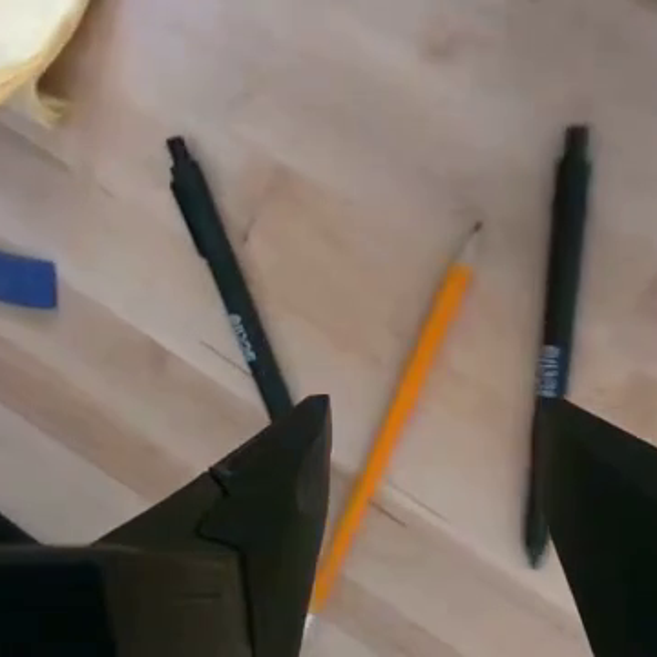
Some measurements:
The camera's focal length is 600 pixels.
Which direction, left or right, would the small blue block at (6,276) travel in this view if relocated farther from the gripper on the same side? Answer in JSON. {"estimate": "left"}
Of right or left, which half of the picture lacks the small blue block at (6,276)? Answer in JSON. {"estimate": "right"}
